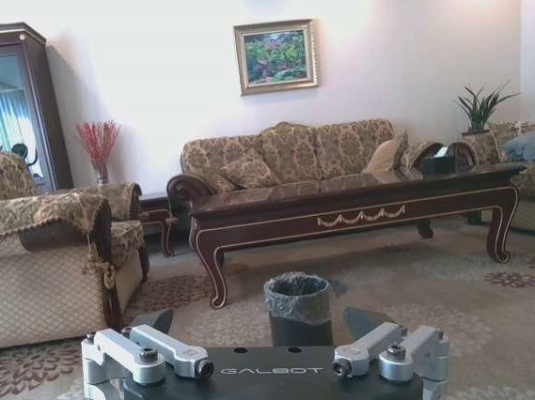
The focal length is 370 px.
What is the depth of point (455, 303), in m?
1.562
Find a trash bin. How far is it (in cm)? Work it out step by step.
Pixel: (306, 307)
Edges: (268, 309), (329, 309)
Size in the image = 329 - 268 = 61 px
Actual size: about 20.2 cm
Distance = focal length * actual size / size in the image = 370 * 20.2 / 61 = 122.5 cm
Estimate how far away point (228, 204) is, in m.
1.834
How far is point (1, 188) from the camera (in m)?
1.909
